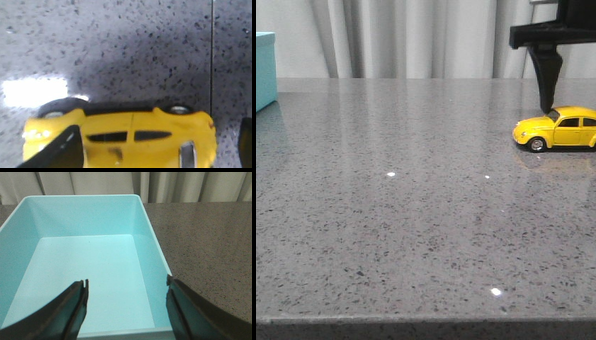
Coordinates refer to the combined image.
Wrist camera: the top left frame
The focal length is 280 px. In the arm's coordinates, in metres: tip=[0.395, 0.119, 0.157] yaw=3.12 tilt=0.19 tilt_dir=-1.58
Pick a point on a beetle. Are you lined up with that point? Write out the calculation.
Beetle: at (144, 160)
Going straight down, the gripper lands at: (165, 130)
Offset right in the image ≈ -0.009 m
Offset up in the image ≈ -0.008 m
Image right, in the arm's axes = (cos(yaw), sin(yaw)) = (cos(3.12), sin(3.12)) = (-1.000, 0.022)
Image up, in the arm's axes = (-sin(yaw), cos(yaw)) = (-0.022, -1.000)
Move = offset right × image right + offset up × image up = -0.009 × (-1.000, 0.022) + (-0.008) × (-0.022, -1.000) = (0.009, 0.008) m
Goal = tip + move = (0.395, 0.119) + (0.009, 0.008) = (0.404, 0.127) m
Distance to move = √(0.009² + 0.008²) = 0.012 m
Lined up (within 0.02 m)? 0.012 < 0.02, so yes
